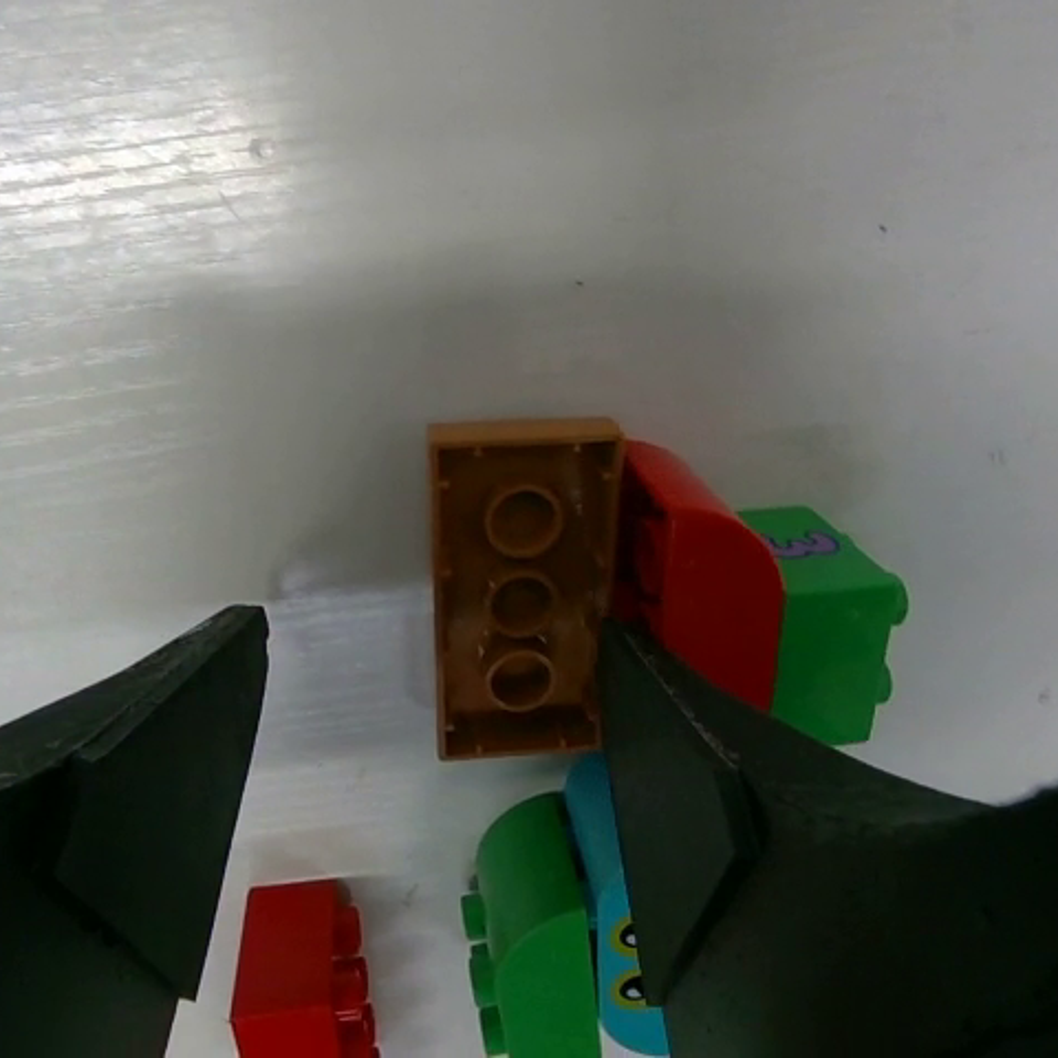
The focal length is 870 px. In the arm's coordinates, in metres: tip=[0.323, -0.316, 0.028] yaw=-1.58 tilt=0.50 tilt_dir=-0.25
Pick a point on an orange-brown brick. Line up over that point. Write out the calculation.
Orange-brown brick: pixel (523, 587)
Going straight down, the gripper lands at: (423, 622)
Offset right in the image ≈ 0.018 m
Offset up in the image ≈ 0.006 m
Image right, in the arm's axes = (cos(yaw), sin(yaw)) = (cos(-1.58), sin(-1.58)) = (-0.009, -1.000)
Image up, in the arm's axes = (-sin(yaw), cos(yaw)) = (1.000, -0.009)
Move = offset right × image right + offset up × image up = 0.018 × (-0.009, -1.000) + 0.006 × (1.000, -0.009) = (0.006, -0.018) m
Target = tip + move = (0.323, -0.316) + (0.006, -0.018) = (0.329, -0.334) m
Distance to move = √(0.006² + (-0.018)²) = 0.019 m
Lined up to begin with (within 0.02 m)? 0.019 < 0.02, so yes
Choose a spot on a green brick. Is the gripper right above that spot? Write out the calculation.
Green brick: pixel (825, 620)
Going straight down, the gripper lands at: (423, 622)
Offset right in the image ≈ 0.062 m
Offset up in the image ≈ 0.008 m
Image right, in the arm's axes = (cos(yaw), sin(yaw)) = (cos(-1.58), sin(-1.58)) = (-0.009, -1.000)
Image up, in the arm's axes = (-sin(yaw), cos(yaw)) = (1.000, -0.009)
Move = offset right × image right + offset up × image up = 0.062 × (-0.009, -1.000) + 0.008 × (1.000, -0.009) = (0.007, -0.062) m
Target = tip + move = (0.323, -0.316) + (0.007, -0.062) = (0.330, -0.378) m
Distance to move = √(0.007² + (-0.062)²) = 0.062 m
Lined up (within 0.02 m)? 0.062 ≥ 0.02, so no
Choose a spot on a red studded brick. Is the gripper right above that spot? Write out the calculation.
Red studded brick: pixel (305, 981)
Going straight down, the gripper lands at: (423, 622)
Offset right in the image ≈ -0.025 m
Offset up in the image ≈ -0.071 m
Image right, in the arm's axes = (cos(yaw), sin(yaw)) = (cos(-1.58), sin(-1.58)) = (-0.009, -1.000)
Image up, in the arm's axes = (-sin(yaw), cos(yaw)) = (1.000, -0.009)
Move = offset right × image right + offset up × image up = -0.025 × (-0.009, -1.000) + (-0.071) × (1.000, -0.009) = (-0.071, 0.026) m
Target = tip + move = (0.323, -0.316) + (-0.071, 0.026) = (0.252, -0.290) m
Distance to move = √((-0.071)² + 0.026²) = 0.076 m
Lined up (within 0.02 m)? 0.076 ≥ 0.02, so no
